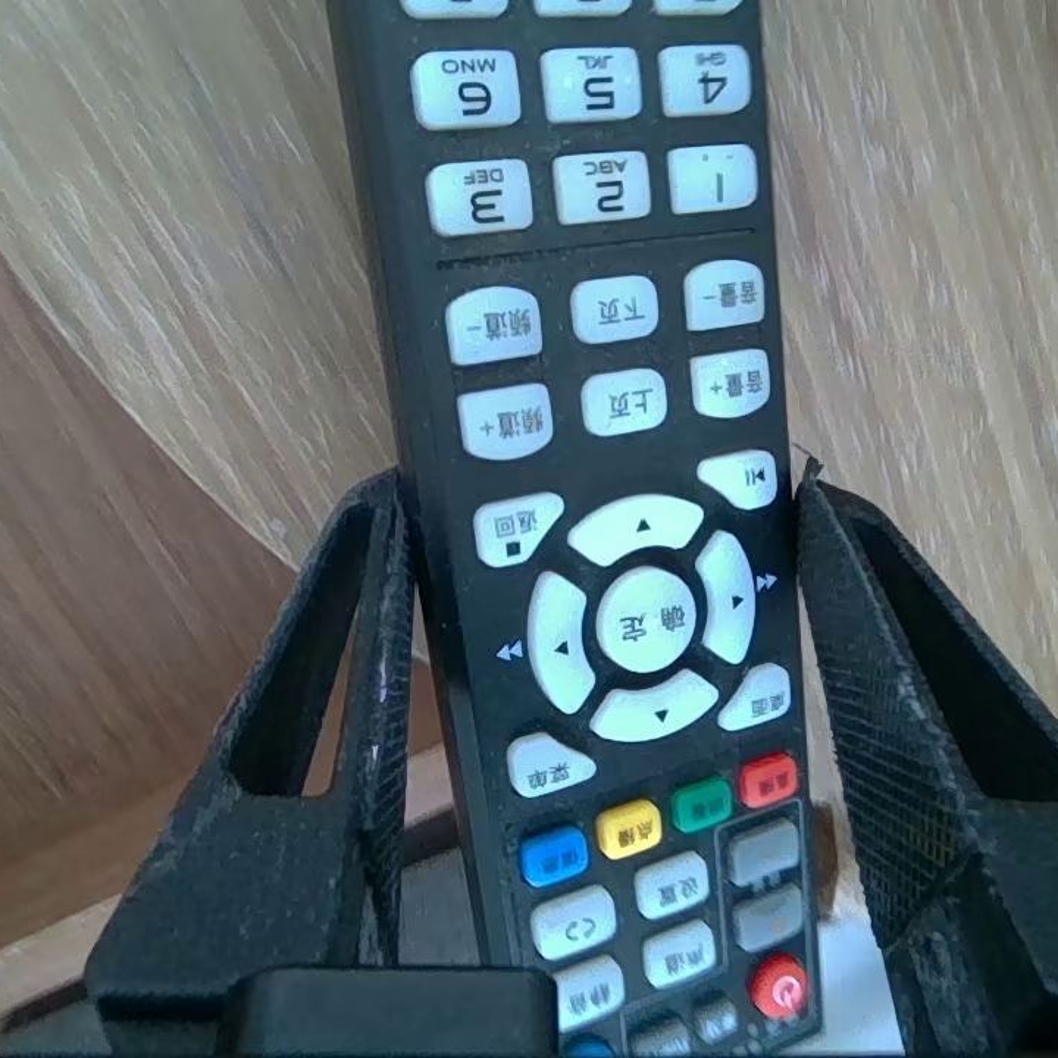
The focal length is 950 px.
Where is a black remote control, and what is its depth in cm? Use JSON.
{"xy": [557, 127], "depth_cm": 10.1}
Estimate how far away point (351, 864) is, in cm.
7.1
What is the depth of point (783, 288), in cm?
14.0
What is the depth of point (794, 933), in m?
0.13
